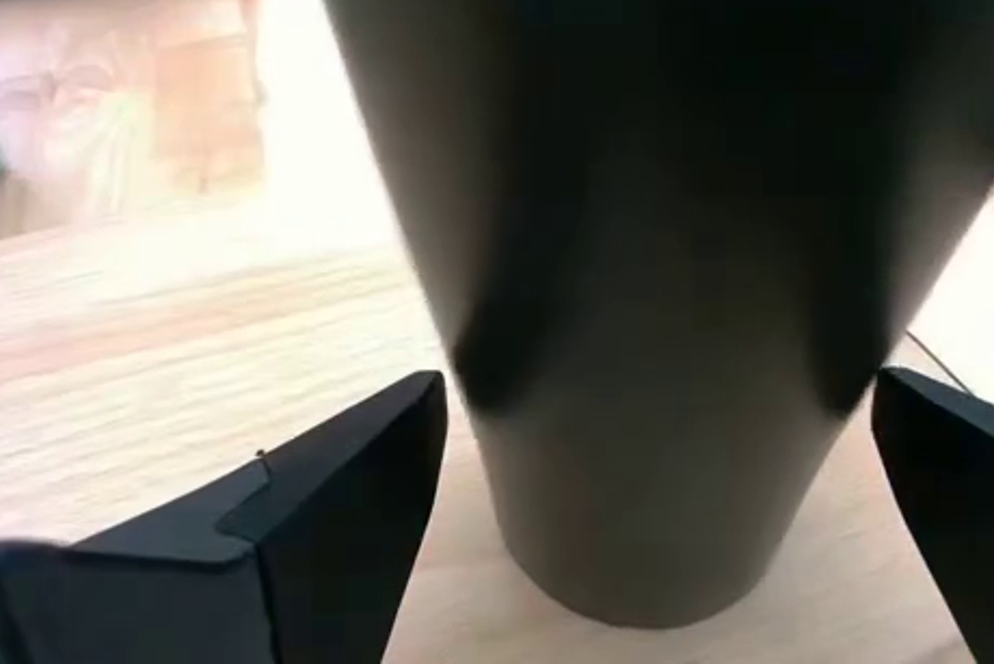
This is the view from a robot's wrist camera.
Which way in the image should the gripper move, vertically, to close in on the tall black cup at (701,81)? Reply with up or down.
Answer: up
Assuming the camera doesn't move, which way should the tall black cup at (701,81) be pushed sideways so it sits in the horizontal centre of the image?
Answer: left
